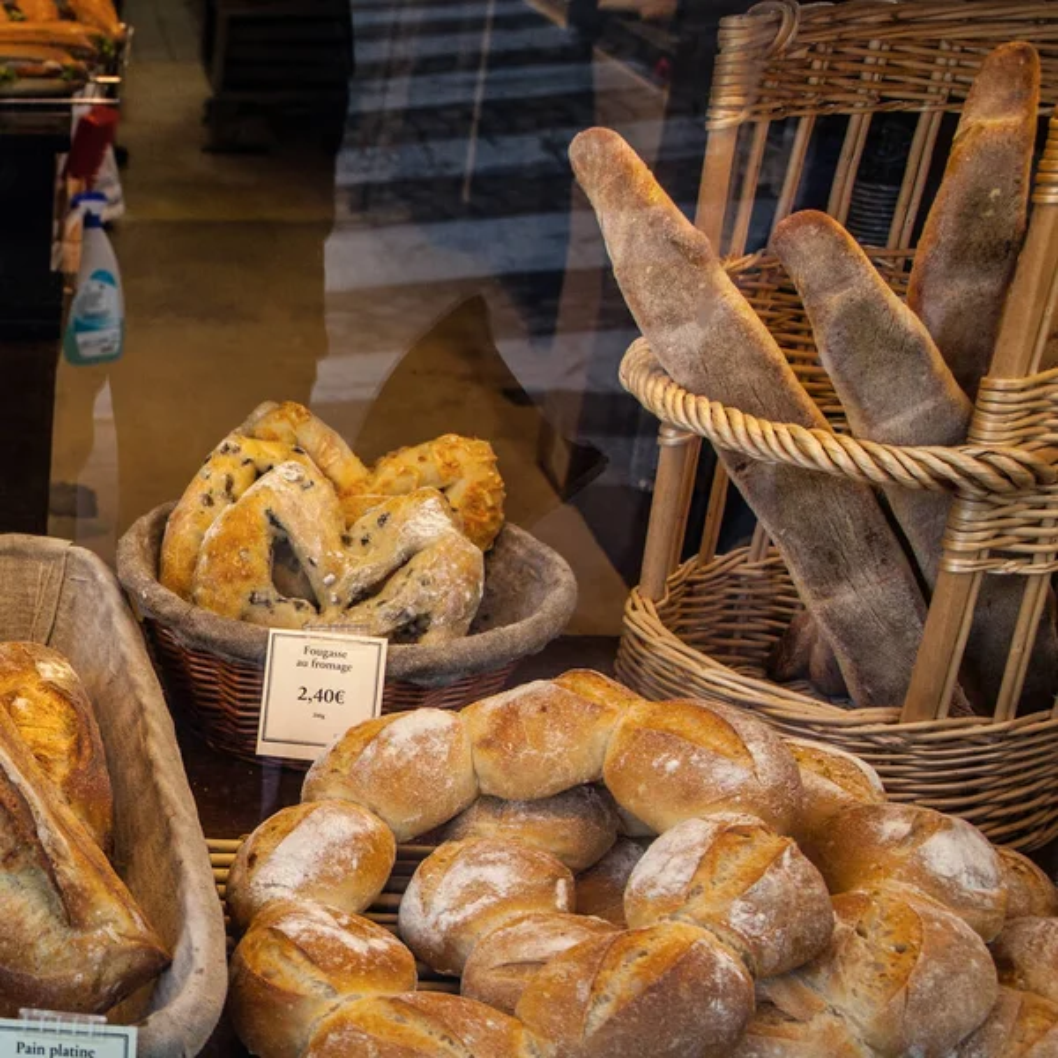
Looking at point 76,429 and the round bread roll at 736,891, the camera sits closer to the round bread roll at 736,891.
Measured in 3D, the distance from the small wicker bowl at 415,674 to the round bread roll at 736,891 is 0.35 meters.
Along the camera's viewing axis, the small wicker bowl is 1.37 meters out.
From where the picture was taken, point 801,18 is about 1.45 meters away.
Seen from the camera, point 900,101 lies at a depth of 1.51 meters.
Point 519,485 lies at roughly 1.84 meters from the camera.
